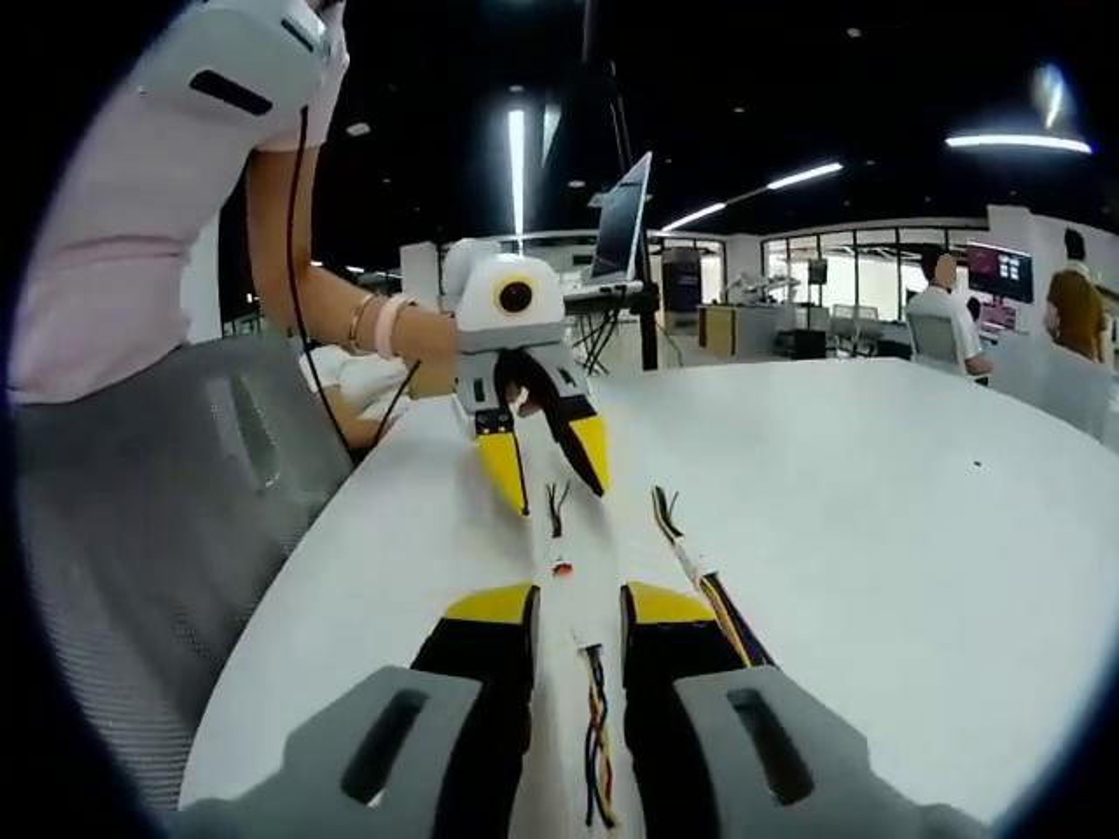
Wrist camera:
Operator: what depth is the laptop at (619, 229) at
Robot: 25.2 in.
